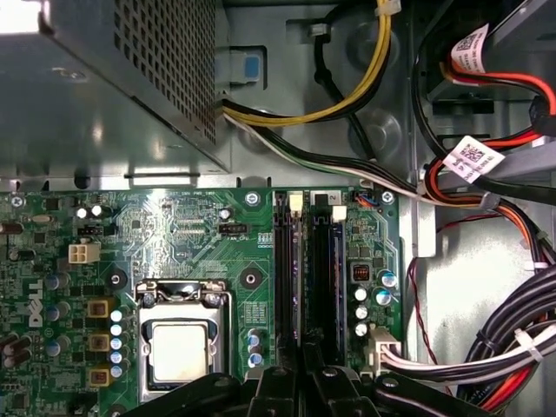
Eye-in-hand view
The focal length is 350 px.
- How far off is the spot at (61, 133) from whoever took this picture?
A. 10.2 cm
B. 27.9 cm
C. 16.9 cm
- A
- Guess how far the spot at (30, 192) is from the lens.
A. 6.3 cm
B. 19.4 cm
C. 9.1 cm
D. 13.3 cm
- B
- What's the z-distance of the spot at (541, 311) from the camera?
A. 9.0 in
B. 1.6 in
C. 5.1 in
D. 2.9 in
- C
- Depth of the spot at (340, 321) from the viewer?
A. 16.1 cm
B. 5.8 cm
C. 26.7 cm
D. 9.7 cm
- A
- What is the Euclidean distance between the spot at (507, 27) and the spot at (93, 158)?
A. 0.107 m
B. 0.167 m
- B
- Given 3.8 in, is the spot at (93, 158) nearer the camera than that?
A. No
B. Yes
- A
